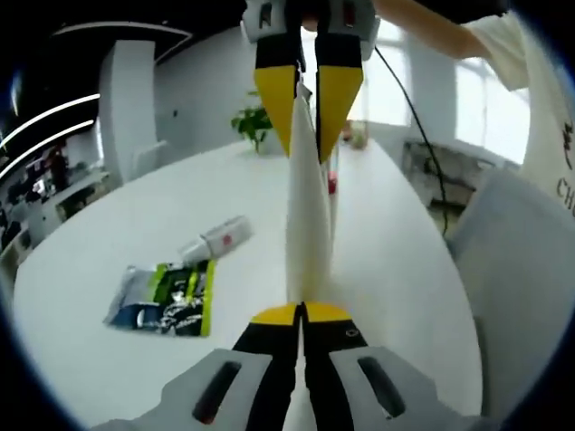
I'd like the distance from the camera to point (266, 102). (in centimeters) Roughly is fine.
8 cm
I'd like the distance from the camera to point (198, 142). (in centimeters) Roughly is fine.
267 cm
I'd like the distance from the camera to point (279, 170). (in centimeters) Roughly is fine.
65 cm
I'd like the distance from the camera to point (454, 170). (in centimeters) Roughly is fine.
153 cm
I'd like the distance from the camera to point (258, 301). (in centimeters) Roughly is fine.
19 cm
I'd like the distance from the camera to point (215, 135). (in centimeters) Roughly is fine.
256 cm
